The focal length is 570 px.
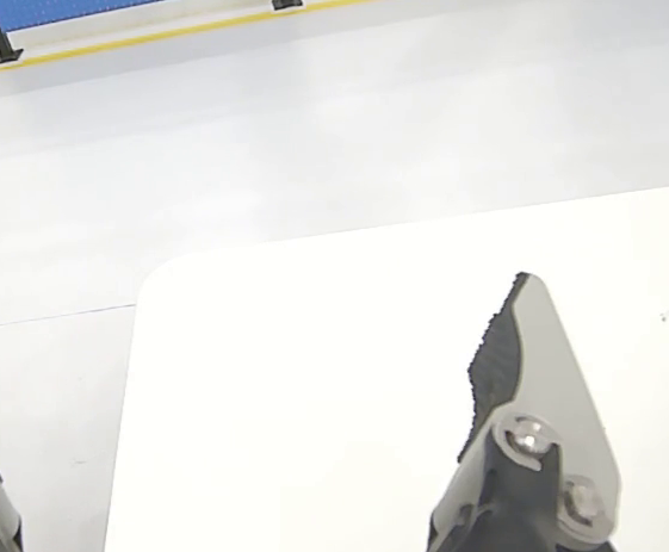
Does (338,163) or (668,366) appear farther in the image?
(338,163)

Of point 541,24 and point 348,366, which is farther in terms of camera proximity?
point 541,24

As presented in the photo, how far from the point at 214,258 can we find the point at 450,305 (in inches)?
7.84

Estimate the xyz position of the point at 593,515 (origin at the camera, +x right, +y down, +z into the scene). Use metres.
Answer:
(0.037, 0.035, 0.092)

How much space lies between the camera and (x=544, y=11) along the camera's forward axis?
2.428 m

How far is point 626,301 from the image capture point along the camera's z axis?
456mm

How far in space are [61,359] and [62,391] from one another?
9.5 centimetres

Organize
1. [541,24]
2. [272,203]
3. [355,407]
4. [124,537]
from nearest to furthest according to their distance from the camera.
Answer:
[124,537], [355,407], [272,203], [541,24]

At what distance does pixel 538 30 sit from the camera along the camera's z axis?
2.311 m

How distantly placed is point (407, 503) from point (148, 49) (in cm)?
253.5

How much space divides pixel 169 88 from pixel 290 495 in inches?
83.01

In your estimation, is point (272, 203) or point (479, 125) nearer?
point (272, 203)

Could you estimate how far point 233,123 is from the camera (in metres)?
1.982

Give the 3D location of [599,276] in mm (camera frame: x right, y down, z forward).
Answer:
(195, -1, 473)

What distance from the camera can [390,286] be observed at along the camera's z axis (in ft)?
1.545

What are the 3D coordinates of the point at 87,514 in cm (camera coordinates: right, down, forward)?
(-47.0, 46.5, 104.3)

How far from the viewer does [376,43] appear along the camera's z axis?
7.650 ft

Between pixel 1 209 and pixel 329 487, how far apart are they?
1.759 metres

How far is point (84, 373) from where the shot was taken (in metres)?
1.259

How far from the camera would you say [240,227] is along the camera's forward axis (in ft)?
5.289

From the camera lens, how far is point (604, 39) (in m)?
2.234

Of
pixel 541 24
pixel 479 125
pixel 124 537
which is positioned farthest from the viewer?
pixel 541 24

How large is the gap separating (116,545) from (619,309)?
0.377 metres
